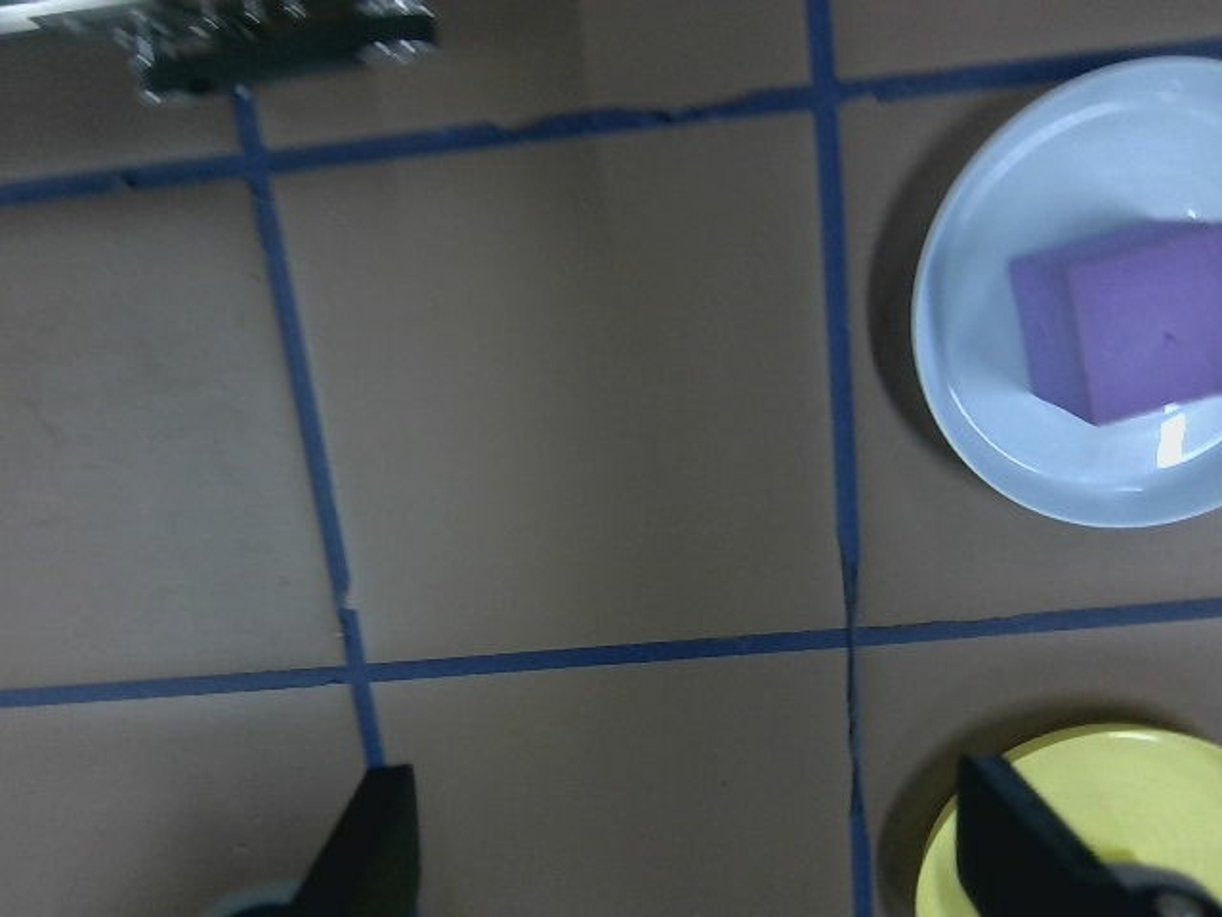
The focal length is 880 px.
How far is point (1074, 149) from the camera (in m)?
0.361
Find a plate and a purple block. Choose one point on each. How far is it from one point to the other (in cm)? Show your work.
Plate: at (1117, 148), depth ≈ 36.0 cm
Purple block: at (1117, 306), depth ≈ 33.3 cm
Gap in the image plane ≈ 7.1 cm
Depth gap = 36.0 - 33.3 = 2.7 cm
Distance = √(gap in the image plane² + depth gap²) = √(7.1² + 2.7²) = 7.6 cm
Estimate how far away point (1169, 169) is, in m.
0.362
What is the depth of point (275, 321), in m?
0.395
